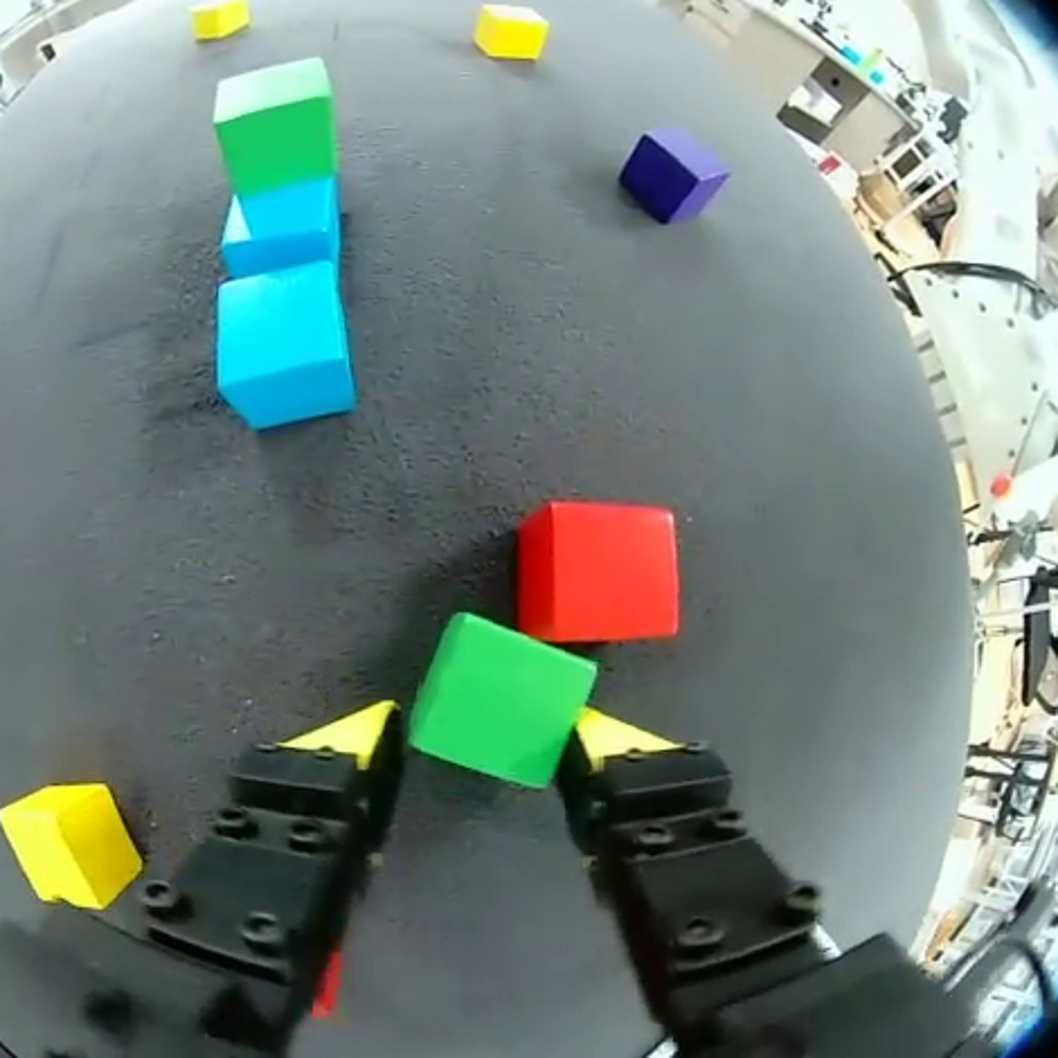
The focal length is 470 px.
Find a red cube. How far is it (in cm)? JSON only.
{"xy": [595, 563], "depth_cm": 10.0}
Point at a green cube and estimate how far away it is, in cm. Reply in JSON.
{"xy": [498, 705], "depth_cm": 9.2}
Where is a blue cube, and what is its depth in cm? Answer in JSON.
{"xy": [284, 363], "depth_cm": 9.4}
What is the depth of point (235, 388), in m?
0.09
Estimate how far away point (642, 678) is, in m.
0.13
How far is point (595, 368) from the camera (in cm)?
13.9
